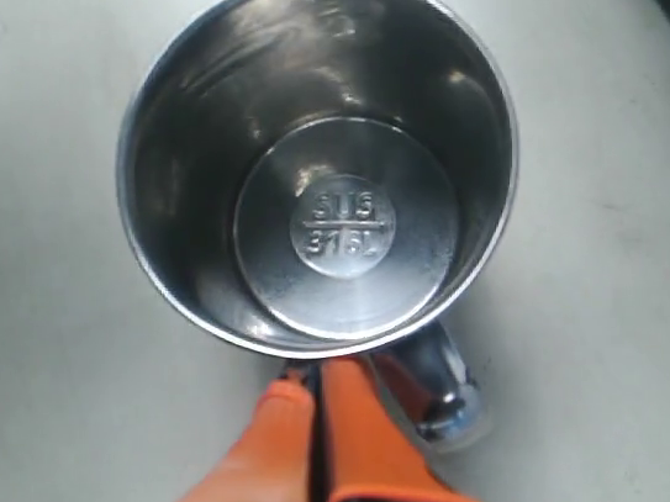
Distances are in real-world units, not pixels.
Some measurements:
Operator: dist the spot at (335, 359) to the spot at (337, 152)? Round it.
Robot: Approx. 9 cm.
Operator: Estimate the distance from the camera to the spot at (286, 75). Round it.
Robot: Approx. 16 cm.
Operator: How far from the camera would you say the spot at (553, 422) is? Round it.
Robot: Approx. 19 cm.
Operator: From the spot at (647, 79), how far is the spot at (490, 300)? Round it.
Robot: Approx. 9 cm.
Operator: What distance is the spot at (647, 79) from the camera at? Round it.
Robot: Approx. 20 cm.
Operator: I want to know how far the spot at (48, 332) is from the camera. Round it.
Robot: Approx. 21 cm.
